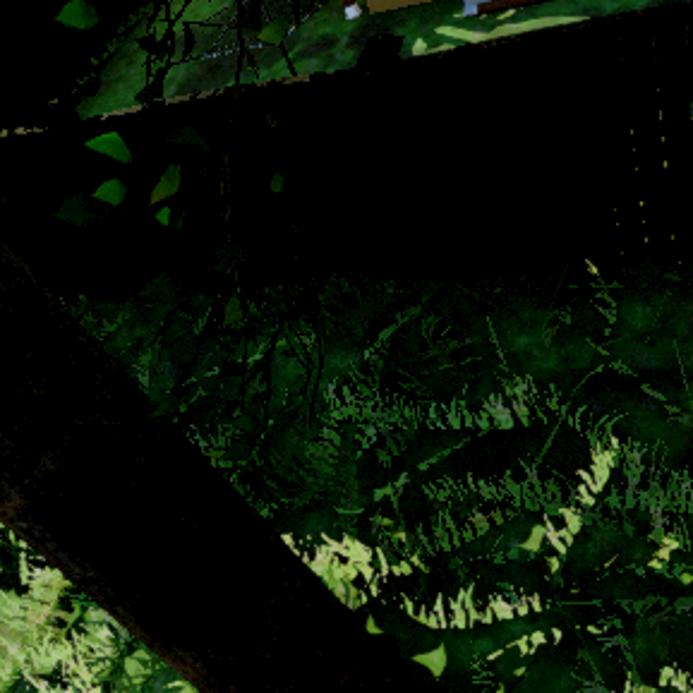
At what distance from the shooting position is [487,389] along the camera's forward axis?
6.49m

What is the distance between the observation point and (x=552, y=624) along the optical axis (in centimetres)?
516

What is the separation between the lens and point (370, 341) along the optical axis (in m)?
7.32

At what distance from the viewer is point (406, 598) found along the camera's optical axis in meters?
5.49

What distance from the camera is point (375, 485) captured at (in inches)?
251

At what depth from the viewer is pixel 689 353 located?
5.94m

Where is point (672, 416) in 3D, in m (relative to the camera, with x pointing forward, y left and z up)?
(5.70, -2.47, -0.51)

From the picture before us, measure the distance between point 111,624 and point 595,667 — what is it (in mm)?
3807

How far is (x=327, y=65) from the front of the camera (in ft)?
35.8

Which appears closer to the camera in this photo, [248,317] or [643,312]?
[643,312]

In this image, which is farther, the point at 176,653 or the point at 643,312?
the point at 643,312

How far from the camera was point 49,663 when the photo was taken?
6440mm

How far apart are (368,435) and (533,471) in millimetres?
1535

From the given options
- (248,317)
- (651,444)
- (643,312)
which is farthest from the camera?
(248,317)

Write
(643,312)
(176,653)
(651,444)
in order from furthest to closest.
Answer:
(643,312), (651,444), (176,653)

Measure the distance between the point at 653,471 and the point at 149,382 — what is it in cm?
502

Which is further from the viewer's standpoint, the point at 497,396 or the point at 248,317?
the point at 248,317

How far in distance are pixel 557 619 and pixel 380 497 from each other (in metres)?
1.67

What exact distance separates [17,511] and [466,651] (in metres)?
3.30

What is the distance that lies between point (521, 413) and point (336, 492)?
1.66 m

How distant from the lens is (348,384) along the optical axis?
23.4ft

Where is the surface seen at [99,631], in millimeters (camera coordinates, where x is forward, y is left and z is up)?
(6199, 1873, -2167)

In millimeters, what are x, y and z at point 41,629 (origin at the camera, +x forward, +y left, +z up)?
(6654, 2477, -2297)
